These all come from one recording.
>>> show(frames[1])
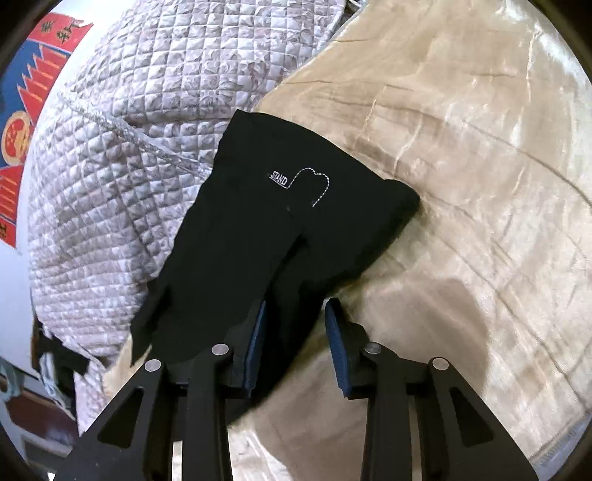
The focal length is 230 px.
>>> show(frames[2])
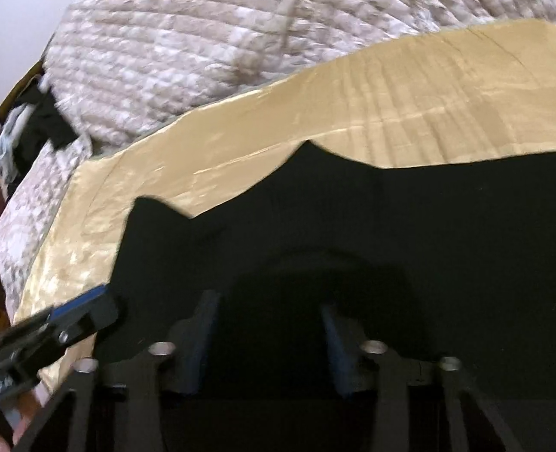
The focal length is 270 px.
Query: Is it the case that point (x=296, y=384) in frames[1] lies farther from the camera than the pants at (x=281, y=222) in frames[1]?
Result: Nope
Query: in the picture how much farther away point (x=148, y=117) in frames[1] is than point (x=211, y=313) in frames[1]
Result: 4.2 in
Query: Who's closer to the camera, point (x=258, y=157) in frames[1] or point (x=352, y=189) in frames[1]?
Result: Point (x=352, y=189) in frames[1]
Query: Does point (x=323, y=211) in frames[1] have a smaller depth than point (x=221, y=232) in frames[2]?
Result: Yep
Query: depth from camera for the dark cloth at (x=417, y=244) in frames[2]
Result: 4.2 in
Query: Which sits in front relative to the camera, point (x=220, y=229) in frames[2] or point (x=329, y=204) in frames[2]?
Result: Point (x=329, y=204) in frames[2]
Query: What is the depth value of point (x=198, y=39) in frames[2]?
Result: 13.7 in
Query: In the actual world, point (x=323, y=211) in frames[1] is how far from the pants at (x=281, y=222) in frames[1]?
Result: 1.3 in
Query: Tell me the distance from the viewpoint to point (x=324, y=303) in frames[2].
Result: 4.4 in
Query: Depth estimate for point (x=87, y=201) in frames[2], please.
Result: 17.0 in
